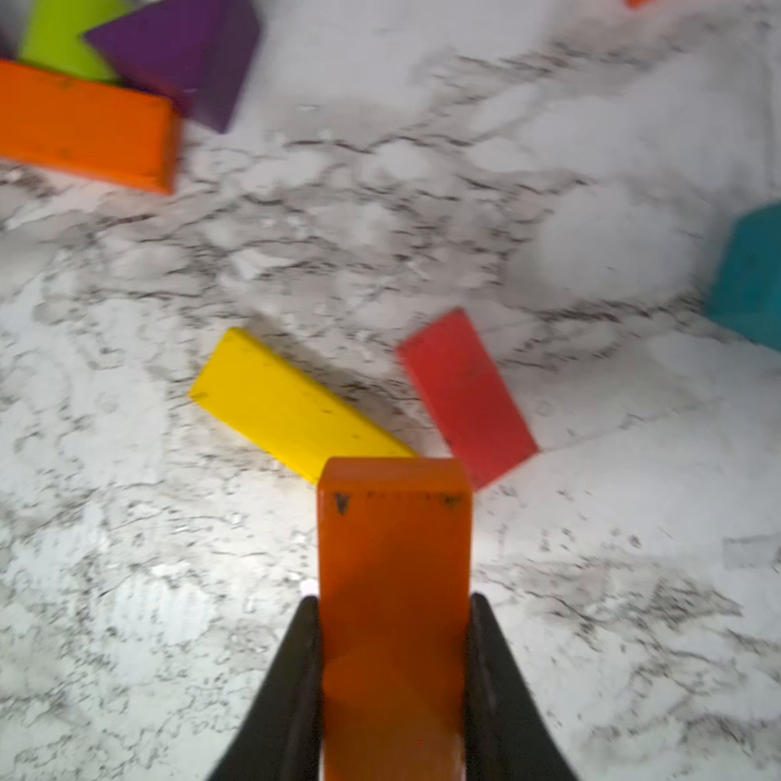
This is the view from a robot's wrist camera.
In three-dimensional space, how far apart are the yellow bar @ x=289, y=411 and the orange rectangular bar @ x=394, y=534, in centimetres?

9.5

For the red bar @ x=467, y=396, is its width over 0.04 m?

nope

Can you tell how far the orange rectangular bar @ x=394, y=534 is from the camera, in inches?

3.0

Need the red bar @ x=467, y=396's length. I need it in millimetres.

60

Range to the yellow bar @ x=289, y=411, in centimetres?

16.3

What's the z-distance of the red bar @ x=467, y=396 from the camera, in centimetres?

16.4

